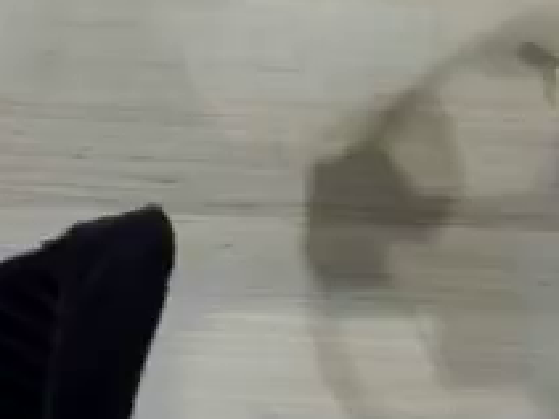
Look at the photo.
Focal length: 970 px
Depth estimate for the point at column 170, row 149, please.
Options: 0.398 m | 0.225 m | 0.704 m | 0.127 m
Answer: 0.398 m
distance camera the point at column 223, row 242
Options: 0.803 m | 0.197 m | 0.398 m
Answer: 0.398 m
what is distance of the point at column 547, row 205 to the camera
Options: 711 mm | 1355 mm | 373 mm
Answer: 373 mm
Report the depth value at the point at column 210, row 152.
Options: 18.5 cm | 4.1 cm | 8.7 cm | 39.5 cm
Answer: 39.5 cm
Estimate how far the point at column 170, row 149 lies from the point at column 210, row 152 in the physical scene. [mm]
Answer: 16 mm
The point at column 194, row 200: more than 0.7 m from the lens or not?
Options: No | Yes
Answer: No
